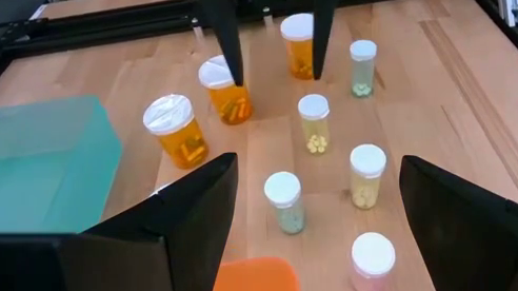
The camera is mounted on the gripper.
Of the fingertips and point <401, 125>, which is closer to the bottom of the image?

The fingertips.

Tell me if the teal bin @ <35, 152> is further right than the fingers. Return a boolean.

False

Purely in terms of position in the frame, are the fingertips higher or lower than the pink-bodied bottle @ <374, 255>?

Higher.

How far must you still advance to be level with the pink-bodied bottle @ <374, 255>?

8.1 cm.

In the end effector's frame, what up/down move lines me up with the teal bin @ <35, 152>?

Down 11.9 cm.

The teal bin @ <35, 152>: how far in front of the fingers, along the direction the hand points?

25.2 cm.

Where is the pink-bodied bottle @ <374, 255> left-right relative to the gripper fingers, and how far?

Right 4.5 cm.

